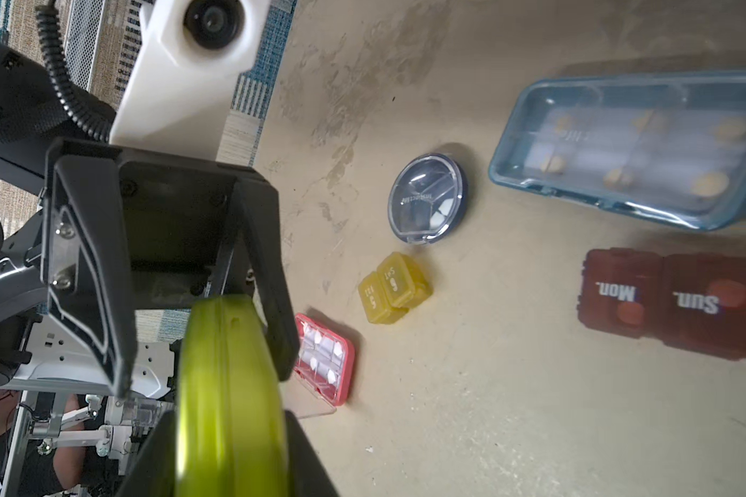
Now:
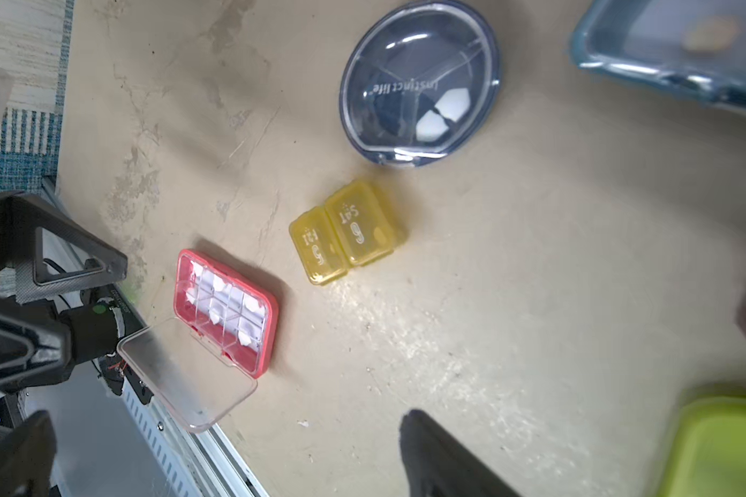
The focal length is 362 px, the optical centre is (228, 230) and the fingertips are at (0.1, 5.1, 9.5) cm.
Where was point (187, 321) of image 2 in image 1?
[296, 368]
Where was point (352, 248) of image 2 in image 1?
[391, 295]
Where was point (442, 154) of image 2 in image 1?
[441, 234]
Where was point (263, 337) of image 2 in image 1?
[342, 374]
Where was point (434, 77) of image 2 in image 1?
[438, 194]
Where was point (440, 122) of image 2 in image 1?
[441, 217]
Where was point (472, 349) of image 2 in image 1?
[473, 368]
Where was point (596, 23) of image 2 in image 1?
[498, 160]
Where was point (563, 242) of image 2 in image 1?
[514, 285]
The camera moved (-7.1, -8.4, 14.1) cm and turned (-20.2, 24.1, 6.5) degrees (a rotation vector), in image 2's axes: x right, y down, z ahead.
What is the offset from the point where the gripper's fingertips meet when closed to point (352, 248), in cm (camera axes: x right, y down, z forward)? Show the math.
Same point in image 1: (391, 295)
Lens distortion: small
Without the rotation = (391, 295) rotated by (20.2, -24.1, -6.5) degrees = (227, 155)
Parallax in x = 227 - 352 = -125 px
Pixels from centre = 227 - 228 = -1 px
Depth = (focal length × move right - pixels from centre × move ahead) / parallax = (362 × (-7.1) - (-1) × 14.1) / (-125) = (-2570.2 - (-14.1)) / (-125) = -2556.1 / (-125) = 20.4 cm
Right of the camera = (x - centre x) × depth / focal length = (352 - 228) × 20.4 / 362 = 7.0 cm
Down from the camera = (y - centre y) × depth / focal length = (248 - 230) × 20.4 / 362 = 1.0 cm
Offset = (right, down, depth) - fingertips = (7.0, 1.0, 20.4) - (0.1, 5.1, 9.5) = (6.9, -4.1, 10.9) cm
Between the fingers? no
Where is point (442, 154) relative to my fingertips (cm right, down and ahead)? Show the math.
Same point in image 1: (441, 234)
Lens distortion: small
Without the rotation = (441, 234) rotated by (20.2, -24.1, -6.5) degrees = (267, 94)
Parallax in x = 267 - 442 = -175 px
Pixels from centre = 267 - 228 = 39 px
Depth = (focal length × move right - pixels from centre × move ahead) / parallax = (362 × (-7.1) - 39 × 14.1) / (-175) = (-2570.2 - 549.9) / (-175) = -3120.1 / (-175) = 17.8 cm
Right of the camera ≈ 10.6 cm
Down from the camera ≈ -3.5 cm
Offset = (right, down, depth) - fingertips = (10.6, -3.5, 17.8) - (0.1, 5.1, 9.5) = (10.5, -8.6, 8.3) cm
Between the fingers? no
